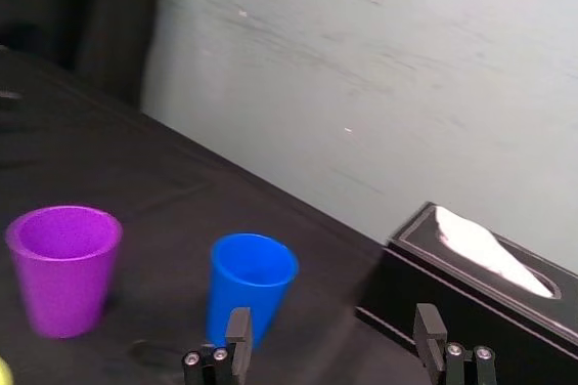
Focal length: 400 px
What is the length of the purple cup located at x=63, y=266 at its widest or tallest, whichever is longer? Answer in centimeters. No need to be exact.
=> 10 cm.
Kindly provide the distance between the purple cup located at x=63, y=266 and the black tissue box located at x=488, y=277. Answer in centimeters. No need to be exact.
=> 33 cm.
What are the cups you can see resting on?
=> A black cloth-like surface
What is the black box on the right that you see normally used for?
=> Holding and dispensing tissues
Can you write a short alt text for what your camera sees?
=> A purple cup, a blue cup and a black tissue box sit on a dark surface beside a pale wall, with gripper fingers in the foreground.
